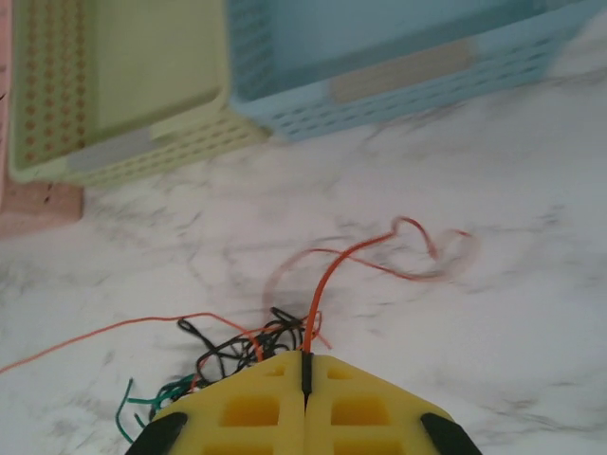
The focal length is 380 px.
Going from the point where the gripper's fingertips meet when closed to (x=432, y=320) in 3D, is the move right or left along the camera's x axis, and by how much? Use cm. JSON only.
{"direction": "right", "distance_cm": 8.8}

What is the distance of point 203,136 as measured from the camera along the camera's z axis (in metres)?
0.286

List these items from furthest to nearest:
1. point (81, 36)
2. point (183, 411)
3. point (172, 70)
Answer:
point (81, 36)
point (172, 70)
point (183, 411)

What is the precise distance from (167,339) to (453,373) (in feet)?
0.756

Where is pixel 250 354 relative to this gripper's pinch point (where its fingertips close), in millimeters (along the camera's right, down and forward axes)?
(-42, 61, 200)

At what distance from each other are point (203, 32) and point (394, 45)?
0.183 metres

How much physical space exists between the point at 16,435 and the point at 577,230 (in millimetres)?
511

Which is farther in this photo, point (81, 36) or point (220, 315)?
point (81, 36)

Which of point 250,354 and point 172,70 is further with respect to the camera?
point 172,70

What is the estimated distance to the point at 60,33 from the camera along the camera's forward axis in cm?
36.8

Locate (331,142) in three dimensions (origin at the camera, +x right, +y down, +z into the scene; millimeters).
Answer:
(22, -70, 300)

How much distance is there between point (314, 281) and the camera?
28.7 cm

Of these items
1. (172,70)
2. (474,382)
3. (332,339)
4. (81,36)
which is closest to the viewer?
(474,382)

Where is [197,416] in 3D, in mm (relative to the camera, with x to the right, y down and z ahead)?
(-18, 32, 63)

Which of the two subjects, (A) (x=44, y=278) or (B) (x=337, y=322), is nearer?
(B) (x=337, y=322)

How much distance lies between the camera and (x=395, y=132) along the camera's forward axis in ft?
0.933

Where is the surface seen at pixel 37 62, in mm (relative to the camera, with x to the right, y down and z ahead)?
(-245, -155, 341)

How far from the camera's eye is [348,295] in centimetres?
27.7

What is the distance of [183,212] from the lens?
33.8 cm

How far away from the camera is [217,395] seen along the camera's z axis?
7.0cm

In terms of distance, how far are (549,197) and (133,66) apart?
39.2 centimetres

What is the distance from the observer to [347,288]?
0.911ft

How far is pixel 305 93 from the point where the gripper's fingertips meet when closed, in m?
0.173

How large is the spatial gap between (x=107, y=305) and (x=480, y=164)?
1.121 feet

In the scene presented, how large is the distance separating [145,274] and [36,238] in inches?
6.11

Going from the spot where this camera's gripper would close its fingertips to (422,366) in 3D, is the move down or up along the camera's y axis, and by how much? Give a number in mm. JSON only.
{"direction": "down", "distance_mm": 57}

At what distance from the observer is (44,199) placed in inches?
13.28
